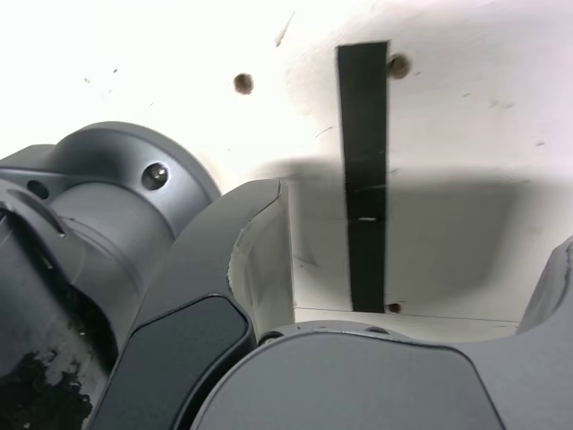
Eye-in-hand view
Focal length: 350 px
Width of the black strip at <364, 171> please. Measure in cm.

Around 1.9 centimeters

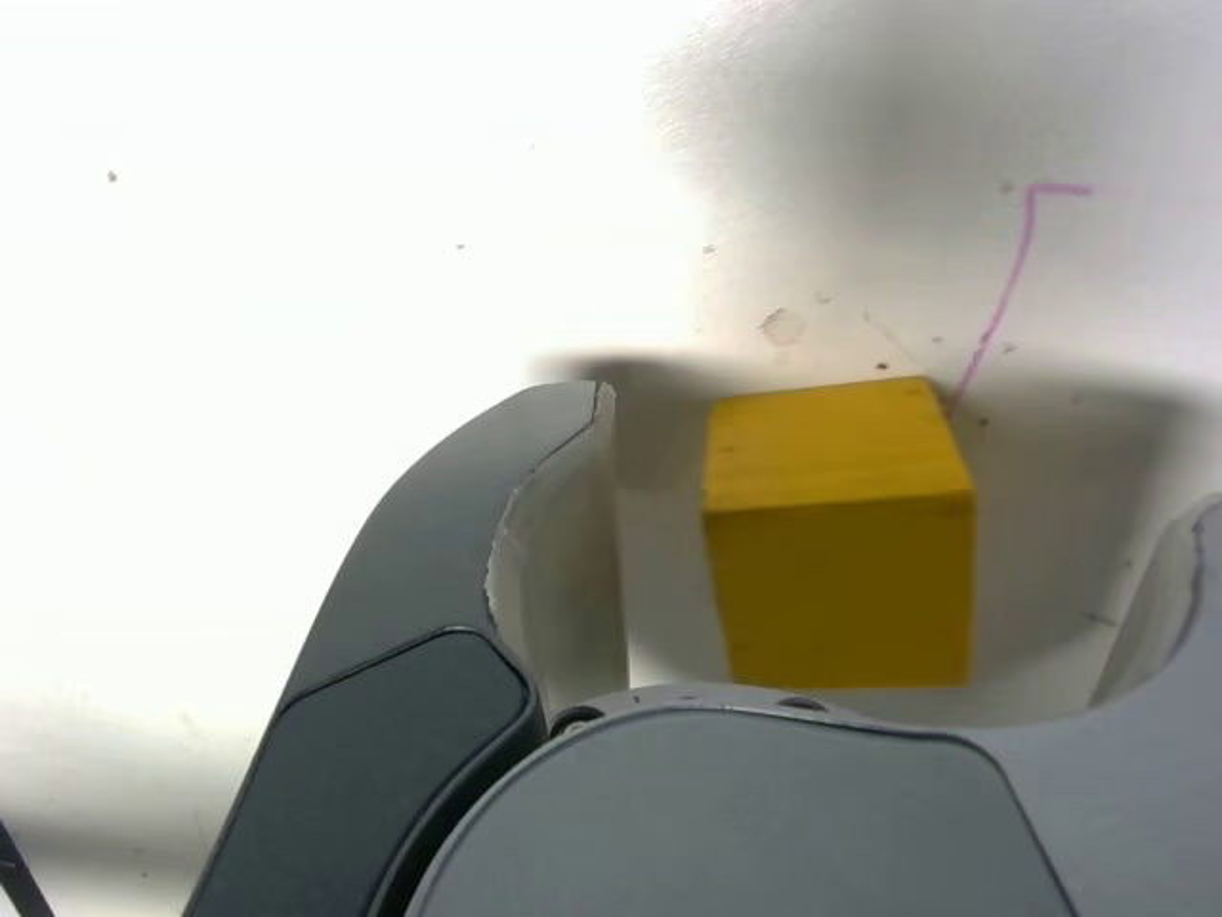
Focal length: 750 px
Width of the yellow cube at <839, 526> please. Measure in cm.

Around 4.0 centimeters

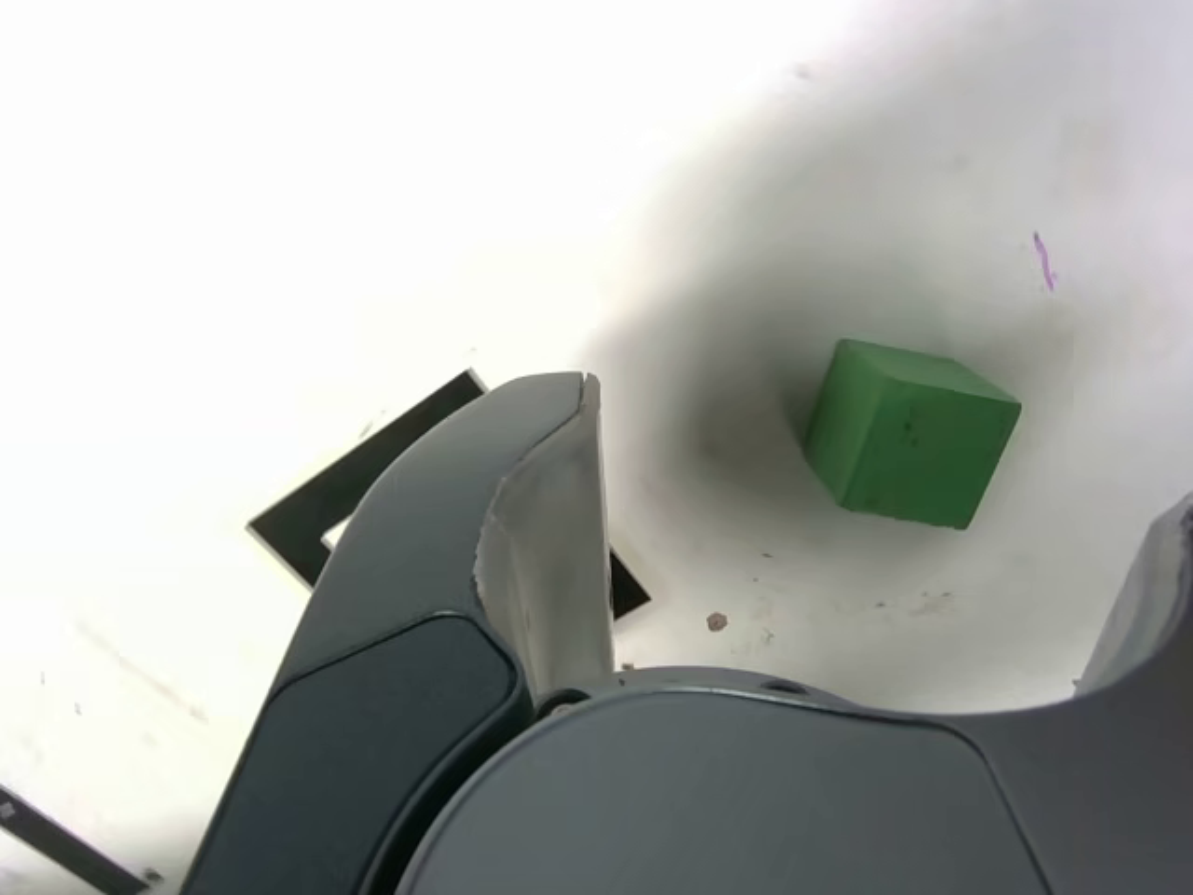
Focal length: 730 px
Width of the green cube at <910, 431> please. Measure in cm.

Around 5.5 centimeters

